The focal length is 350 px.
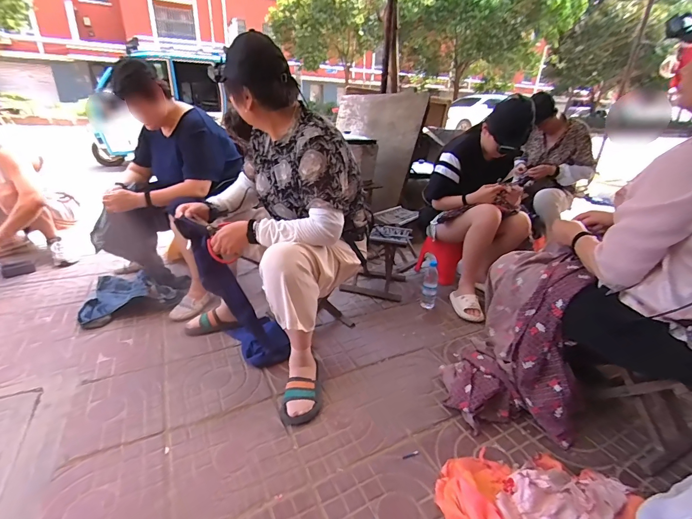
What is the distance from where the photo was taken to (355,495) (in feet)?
2.78

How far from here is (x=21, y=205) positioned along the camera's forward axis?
5.306 feet

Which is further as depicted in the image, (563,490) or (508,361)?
(508,361)

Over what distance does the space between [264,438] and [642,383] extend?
1043 millimetres

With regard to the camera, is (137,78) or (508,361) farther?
(137,78)

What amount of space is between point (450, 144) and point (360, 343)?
105.4cm

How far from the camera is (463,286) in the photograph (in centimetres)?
175.9

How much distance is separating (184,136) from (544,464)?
5.618ft

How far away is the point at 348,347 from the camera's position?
1.39m

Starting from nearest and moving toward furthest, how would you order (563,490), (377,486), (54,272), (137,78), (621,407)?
(563,490) → (377,486) → (621,407) → (137,78) → (54,272)

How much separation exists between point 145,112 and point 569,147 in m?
2.04

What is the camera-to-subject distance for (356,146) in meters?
2.03

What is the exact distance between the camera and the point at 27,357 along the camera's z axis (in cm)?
122.9

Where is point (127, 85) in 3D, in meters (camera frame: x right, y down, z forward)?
(-0.871, -0.690, 1.380)

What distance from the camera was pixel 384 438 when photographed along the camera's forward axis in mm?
1012

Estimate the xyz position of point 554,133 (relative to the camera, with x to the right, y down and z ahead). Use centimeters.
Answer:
(116.1, -70.3, 193.9)

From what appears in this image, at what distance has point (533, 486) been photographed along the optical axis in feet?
2.58

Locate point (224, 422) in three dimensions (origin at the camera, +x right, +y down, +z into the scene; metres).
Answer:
(-0.363, 0.486, 1.035)

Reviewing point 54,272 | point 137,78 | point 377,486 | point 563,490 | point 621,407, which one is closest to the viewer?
point 563,490

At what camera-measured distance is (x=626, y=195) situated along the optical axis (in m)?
0.83

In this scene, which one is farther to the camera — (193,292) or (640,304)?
(193,292)

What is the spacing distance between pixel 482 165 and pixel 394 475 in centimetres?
129.4

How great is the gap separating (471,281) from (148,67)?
5.542ft
